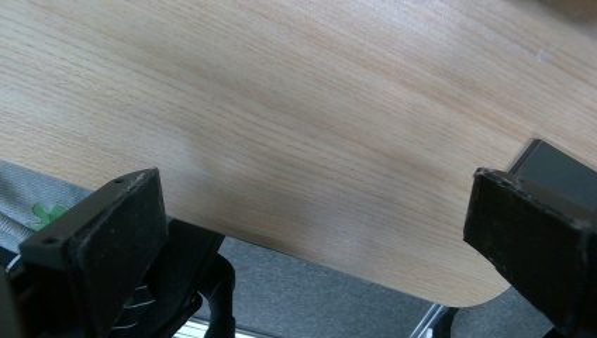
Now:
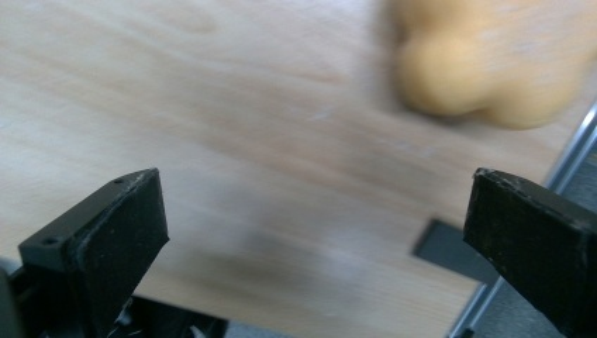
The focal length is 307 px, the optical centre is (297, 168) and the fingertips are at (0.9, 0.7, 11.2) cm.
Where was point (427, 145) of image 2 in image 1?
[541, 48]
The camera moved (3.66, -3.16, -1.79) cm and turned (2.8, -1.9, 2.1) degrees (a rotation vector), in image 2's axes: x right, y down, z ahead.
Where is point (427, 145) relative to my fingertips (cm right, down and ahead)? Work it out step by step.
Same point in image 1: (541, 48)
Lens distortion: small
Corrected for the turn = (541, 48) rotated by (-2.8, 1.9, -2.1) degrees = (549, 53)
Disparity in x = 549 - 427 = 122 px
Pixels from centre = 549 - 297 = 252 px
Depth = (focal length · move right - pixels from centre · move ahead) / disparity = (307 · 3.66 - 252 · (-1.79)) / 122 = (1123.62 - (-451.08)) / 122 = 1574.7 / 122 = 12.9 cm
Right of the camera = (x - centre x) · depth / focal length = (427 - 297) · 12.9 / 307 = 5.5 cm
Down from the camera = (y - centre y) · depth / focal length = (145 - 168) · 12.9 / 307 = -1.0 cm
From the fingertips = (right, down, depth) - fingertips = (5.5, -1.0, 12.9) - (0.9, 0.7, 11.2) = (4.6, -1.7, 1.7) cm
Would closing now pinch that exact spot? no
